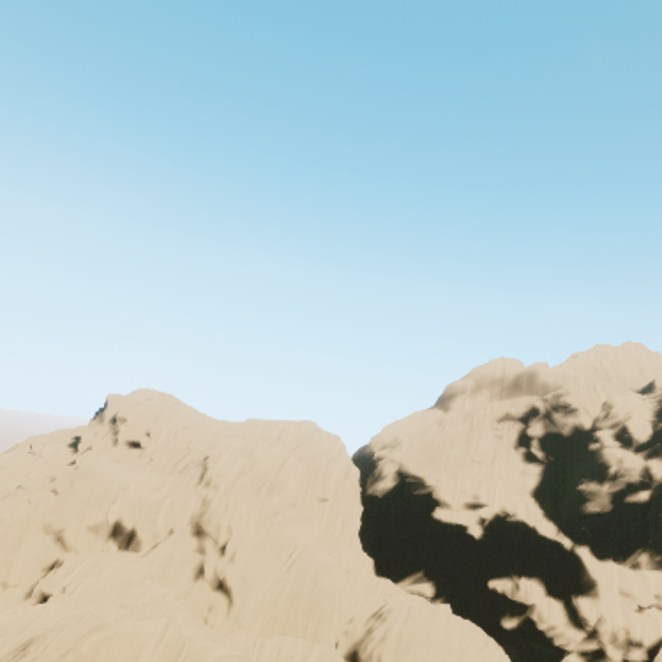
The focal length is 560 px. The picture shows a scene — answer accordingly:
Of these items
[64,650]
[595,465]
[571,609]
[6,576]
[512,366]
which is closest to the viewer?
[64,650]

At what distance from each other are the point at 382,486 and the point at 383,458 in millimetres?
3465

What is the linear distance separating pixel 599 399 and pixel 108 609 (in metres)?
52.2

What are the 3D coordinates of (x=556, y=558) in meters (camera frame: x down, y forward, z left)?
(21.85, 53.47, -21.57)

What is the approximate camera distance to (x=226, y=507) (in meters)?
49.2

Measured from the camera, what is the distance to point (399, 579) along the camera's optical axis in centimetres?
6047

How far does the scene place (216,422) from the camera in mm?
63734

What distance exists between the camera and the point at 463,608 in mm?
56226

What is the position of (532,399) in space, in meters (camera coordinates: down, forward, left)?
(8.71, 67.61, -24.56)

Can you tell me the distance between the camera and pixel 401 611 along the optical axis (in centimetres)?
4792

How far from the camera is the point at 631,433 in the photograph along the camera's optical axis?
2167 inches

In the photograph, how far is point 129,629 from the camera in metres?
32.5

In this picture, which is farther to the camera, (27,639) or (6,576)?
(6,576)

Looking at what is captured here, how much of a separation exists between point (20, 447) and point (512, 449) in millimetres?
61851

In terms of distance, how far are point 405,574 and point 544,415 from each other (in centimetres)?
2325

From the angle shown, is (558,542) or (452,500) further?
(452,500)

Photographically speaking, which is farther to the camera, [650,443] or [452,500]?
[452,500]

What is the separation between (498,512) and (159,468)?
3399cm

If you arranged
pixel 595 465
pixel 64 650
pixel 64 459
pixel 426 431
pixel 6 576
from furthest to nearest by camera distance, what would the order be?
pixel 426 431 > pixel 64 459 > pixel 595 465 > pixel 6 576 > pixel 64 650

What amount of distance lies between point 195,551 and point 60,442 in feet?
75.6

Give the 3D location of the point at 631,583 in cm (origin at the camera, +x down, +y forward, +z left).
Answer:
(2263, 4974, -2673)

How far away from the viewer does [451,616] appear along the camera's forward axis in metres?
51.5

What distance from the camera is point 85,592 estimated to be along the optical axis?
40210mm
